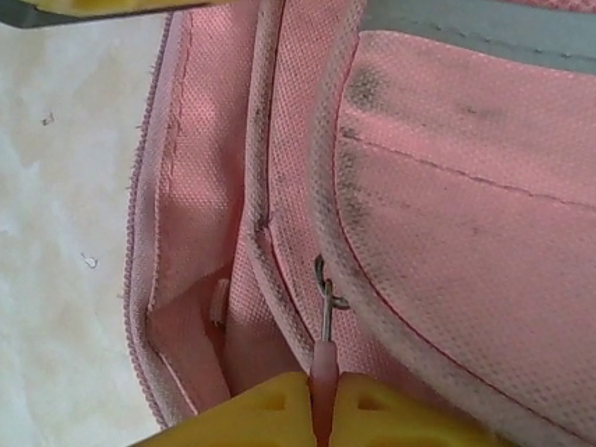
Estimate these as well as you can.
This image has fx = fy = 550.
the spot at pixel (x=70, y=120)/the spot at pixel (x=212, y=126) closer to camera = spot at pixel (x=212, y=126)
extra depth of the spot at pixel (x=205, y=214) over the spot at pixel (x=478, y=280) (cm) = 4
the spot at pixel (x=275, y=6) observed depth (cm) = 12
